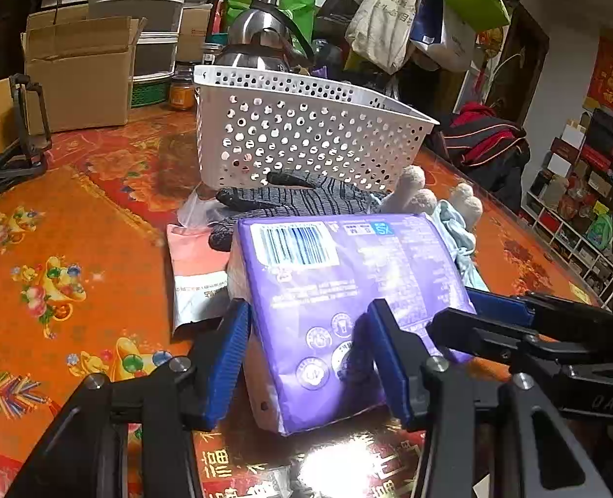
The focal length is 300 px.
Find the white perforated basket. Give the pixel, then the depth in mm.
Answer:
(306,134), 297 mm

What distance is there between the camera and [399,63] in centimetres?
84.7

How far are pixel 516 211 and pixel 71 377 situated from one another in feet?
3.514

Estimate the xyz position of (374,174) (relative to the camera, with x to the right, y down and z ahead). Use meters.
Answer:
(0.088, -0.095, 0.372)

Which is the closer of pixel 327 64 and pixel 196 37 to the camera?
pixel 196 37

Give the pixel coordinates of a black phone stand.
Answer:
[22,141]

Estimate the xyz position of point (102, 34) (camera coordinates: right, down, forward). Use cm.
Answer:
(-33.3, -33.7, 30.6)

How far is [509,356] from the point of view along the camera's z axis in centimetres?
10.4

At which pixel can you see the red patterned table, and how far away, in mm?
[70, 232], 220 mm

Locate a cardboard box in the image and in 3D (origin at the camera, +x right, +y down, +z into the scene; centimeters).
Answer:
(81,70), at (-37.8, -28.7, 32.8)

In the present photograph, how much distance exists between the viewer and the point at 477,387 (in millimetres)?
70

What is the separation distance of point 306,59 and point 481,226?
428 mm

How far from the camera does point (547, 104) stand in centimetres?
212.8

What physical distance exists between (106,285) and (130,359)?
0.069m

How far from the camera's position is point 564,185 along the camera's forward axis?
1.936 meters

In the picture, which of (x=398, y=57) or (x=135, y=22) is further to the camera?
(x=398, y=57)

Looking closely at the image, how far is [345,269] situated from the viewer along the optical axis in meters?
0.131

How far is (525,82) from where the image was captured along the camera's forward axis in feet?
6.940

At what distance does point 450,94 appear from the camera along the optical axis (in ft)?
6.360

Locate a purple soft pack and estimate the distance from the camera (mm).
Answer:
(344, 305), 122 mm

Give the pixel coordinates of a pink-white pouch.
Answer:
[199,275]

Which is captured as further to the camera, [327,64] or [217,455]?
[327,64]

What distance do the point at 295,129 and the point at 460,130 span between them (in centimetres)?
84.9
